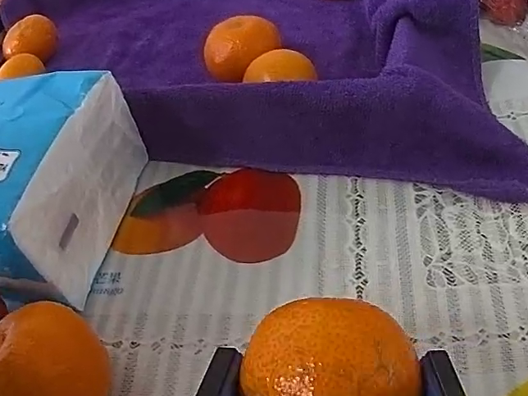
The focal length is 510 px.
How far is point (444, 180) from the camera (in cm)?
20.1
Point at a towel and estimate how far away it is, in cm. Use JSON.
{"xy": [396, 104], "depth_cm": 19.3}
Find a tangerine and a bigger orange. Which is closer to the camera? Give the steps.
Tangerine: at (241, 38), depth ≈ 24.0 cm
Bigger orange: at (328, 374), depth ≈ 9.8 cm
Comparison: 9.8 < 24.0
Closer: bigger orange
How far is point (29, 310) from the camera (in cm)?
13.2
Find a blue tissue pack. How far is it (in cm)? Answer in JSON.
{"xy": [4, 185], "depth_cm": 13.9}
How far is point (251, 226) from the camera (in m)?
0.198
